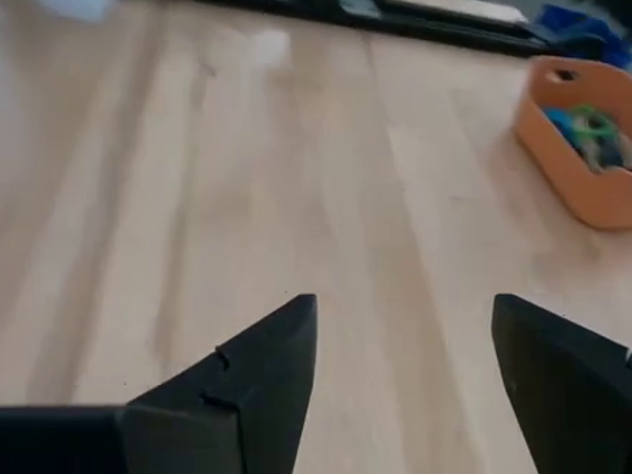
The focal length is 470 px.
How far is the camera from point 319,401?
287 millimetres

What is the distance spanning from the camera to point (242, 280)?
0.334 metres

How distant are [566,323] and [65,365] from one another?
27.5 centimetres

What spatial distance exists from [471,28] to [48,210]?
0.591 meters

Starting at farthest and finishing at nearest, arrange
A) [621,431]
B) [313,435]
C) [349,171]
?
[349,171]
[313,435]
[621,431]

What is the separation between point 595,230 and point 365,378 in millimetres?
299

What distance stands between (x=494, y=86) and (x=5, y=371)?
0.578 metres

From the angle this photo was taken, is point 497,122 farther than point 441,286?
Yes

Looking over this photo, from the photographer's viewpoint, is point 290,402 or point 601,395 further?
point 290,402

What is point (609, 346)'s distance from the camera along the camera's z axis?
73 millimetres

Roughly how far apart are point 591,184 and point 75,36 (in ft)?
1.713

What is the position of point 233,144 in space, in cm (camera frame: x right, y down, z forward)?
(-7.2, -8.2, 42.3)

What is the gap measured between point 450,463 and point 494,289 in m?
0.147

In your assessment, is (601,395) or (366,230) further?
(366,230)

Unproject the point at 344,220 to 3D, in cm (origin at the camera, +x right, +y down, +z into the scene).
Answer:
(2.4, -1.4, 38.8)

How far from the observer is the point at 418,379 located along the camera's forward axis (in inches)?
12.08

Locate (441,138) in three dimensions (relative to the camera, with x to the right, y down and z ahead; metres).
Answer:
(0.135, -0.105, 0.490)

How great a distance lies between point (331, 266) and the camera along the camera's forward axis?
0.354 m

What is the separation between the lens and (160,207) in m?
0.363

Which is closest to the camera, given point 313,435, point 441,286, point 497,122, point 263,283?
point 313,435

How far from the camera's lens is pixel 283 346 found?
0.258 ft

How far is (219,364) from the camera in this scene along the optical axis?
72mm

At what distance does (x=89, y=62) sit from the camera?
46.0 cm
